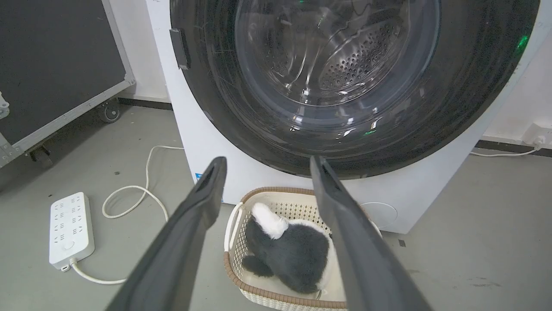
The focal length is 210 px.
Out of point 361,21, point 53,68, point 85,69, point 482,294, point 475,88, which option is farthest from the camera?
point 85,69

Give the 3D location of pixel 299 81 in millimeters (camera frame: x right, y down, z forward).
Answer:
(50, -133, 406)

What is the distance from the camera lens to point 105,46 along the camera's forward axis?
0.903m

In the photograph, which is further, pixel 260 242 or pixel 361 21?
pixel 260 242

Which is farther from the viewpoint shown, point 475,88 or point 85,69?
point 85,69

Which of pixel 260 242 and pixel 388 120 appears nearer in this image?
pixel 388 120

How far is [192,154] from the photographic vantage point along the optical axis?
0.531 metres

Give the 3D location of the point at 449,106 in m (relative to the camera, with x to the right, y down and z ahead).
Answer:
(0.262, -0.067, 0.301)

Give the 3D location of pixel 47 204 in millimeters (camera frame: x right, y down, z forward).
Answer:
(-751, 180, 666)

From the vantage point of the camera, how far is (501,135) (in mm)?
865

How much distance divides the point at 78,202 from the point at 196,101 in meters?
0.587

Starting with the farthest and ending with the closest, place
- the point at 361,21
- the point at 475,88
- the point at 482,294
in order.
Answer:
the point at 482,294, the point at 361,21, the point at 475,88

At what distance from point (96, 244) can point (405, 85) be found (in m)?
0.830

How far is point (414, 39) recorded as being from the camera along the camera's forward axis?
0.315 metres

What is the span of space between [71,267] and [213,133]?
513mm

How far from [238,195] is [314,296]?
304 millimetres

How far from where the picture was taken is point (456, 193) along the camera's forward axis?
71.5cm

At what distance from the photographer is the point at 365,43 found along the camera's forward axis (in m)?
0.347

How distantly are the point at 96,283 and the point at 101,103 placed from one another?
855 millimetres

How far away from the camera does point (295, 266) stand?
424 mm

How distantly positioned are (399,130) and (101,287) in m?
0.730

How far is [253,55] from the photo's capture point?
1.238ft

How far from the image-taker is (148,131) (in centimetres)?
100.8
